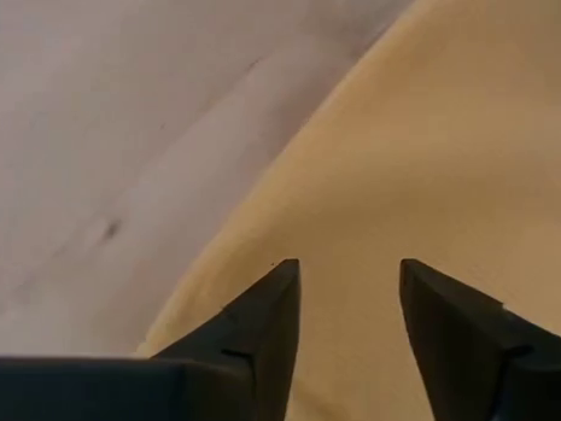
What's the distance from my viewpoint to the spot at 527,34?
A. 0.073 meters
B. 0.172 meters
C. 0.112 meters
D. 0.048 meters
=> B.
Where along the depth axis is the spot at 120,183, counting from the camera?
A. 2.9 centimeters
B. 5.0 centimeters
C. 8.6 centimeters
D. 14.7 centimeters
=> D.
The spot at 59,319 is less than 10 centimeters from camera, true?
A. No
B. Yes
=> A.
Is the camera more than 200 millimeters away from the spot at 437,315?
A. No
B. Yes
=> A.
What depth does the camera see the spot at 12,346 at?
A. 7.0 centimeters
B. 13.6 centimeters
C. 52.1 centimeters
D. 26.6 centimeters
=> B.
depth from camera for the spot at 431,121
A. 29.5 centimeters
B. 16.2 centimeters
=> B.
